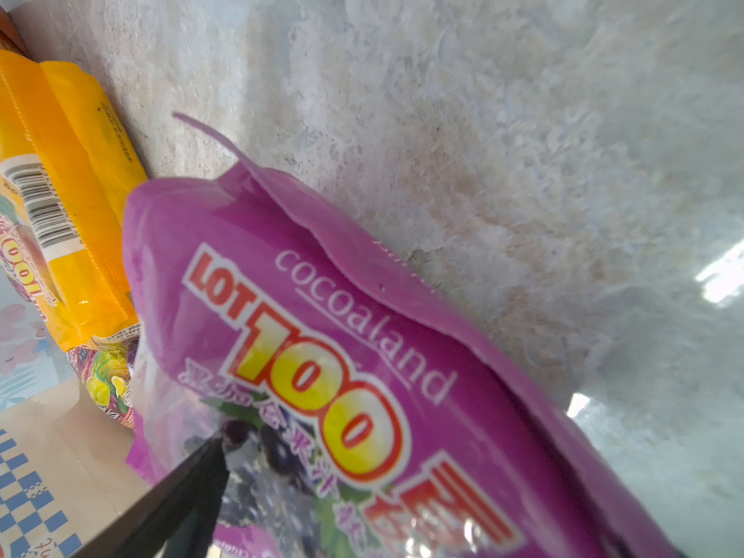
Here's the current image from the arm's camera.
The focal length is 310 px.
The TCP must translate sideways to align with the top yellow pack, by 6in to the left.
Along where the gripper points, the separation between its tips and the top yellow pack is 4in.
